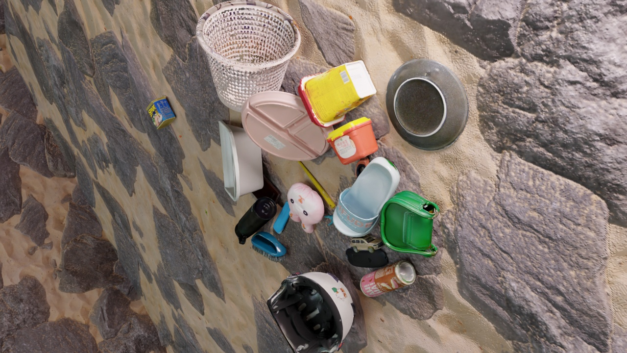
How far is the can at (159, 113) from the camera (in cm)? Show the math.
Opposite edges: (154, 99), (167, 125)
Real size across the line of sight ~ 10.5 cm
Apparent size = sqrt((167 - 154)**2 + (125 - 99)**2) = 29 px
Focal length ~ 450 px
Depth = focal length * real size / apparent size = 450 * 10.5 / 29 = 162.9 cm
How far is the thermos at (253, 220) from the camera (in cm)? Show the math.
Opposite edges: (273, 200), (237, 236)
Real size across the line of sight ~ 15.6 cm
Apparent size = sqrt((273 - 237)**2 + (236 - 200)**2) = 51 px
Depth = focal length * real size / apparent size = 450 * 15.6 / 51 = 137.6 cm
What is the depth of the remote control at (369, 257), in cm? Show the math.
Opposite edges: (347, 257), (388, 259)
Real size across the line of sight ~ 10.3 cm
Apparent size = sqrt((388 - 347)**2 + (259 - 257)**2) = 41 px
Depth = focal length * real size / apparent size = 450 * 10.3 / 41 = 113.0 cm
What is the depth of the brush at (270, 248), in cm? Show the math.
Opposite edges: (253, 235), (284, 255)
Real size across the line of sight ~ 11.6 cm
Apparent size = sqrt((284 - 253)**2 + (255 - 235)**2) = 37 px
Depth = focal length * real size / apparent size = 450 * 11.6 / 37 = 141.1 cm
